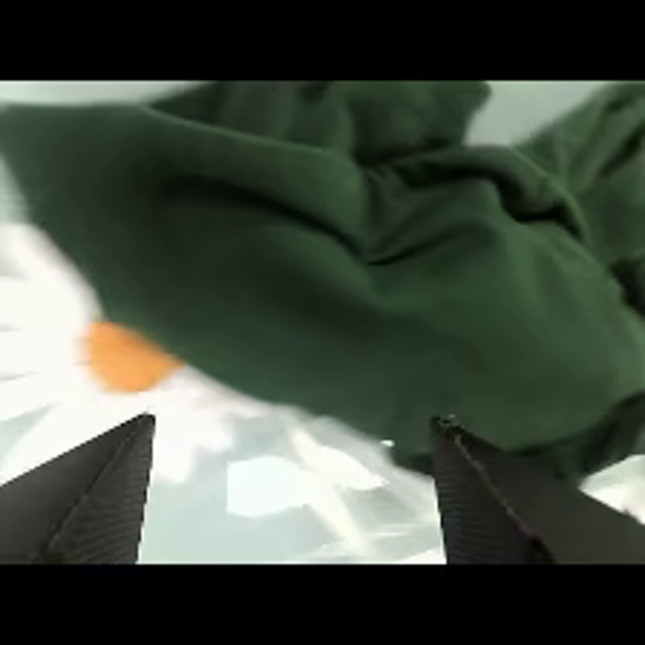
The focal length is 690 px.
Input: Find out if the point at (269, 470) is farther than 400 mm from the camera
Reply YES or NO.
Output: NO
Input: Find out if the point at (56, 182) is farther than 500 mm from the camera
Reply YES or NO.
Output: NO
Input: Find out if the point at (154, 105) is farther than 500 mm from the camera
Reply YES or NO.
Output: NO
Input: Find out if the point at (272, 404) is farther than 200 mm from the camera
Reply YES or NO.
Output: YES
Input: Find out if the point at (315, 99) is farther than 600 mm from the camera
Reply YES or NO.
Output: NO
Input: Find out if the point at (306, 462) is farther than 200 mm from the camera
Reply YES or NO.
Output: YES
